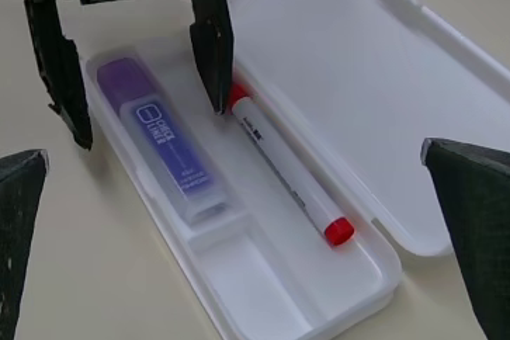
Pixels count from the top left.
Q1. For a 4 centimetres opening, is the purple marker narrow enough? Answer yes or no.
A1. Yes

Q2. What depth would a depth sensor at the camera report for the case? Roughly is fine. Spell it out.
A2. Thirty centimetres

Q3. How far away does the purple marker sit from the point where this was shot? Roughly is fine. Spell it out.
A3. Twenty-seven centimetres

